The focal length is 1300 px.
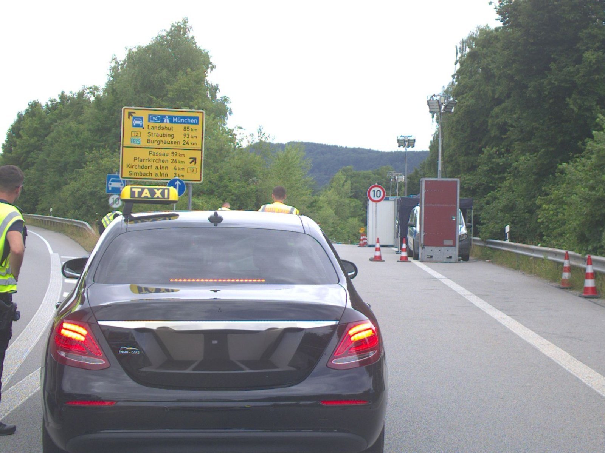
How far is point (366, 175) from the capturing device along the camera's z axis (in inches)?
1664

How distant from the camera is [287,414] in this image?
20.2ft

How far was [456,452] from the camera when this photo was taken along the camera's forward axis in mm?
8162

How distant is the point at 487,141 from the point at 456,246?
20160 millimetres

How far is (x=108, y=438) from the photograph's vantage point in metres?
6.00

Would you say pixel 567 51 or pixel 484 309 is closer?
pixel 484 309

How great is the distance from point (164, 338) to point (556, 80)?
36904 mm

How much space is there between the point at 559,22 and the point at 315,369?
37163 millimetres

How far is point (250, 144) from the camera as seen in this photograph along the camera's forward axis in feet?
211

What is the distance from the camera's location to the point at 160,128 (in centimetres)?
5196

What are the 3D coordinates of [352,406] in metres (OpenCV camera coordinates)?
(0.24, 0.85, 6.17)

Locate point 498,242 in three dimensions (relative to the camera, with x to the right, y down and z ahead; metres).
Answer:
(7.10, 0.58, 46.87)

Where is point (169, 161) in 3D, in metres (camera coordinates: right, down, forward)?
(-5.36, -2.60, 52.02)

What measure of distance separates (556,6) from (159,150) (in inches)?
695

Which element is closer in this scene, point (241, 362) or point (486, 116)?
point (241, 362)

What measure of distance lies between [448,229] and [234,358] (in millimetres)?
35668

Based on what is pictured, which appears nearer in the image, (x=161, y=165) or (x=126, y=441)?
(x=126, y=441)

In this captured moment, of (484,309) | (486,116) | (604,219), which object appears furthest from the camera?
(486,116)

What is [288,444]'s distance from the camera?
6086 mm

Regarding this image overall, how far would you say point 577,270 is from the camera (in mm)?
26736

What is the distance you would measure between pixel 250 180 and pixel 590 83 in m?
23.8

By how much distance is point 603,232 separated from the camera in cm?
2587

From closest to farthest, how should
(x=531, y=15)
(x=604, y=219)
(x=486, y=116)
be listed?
(x=604, y=219), (x=531, y=15), (x=486, y=116)
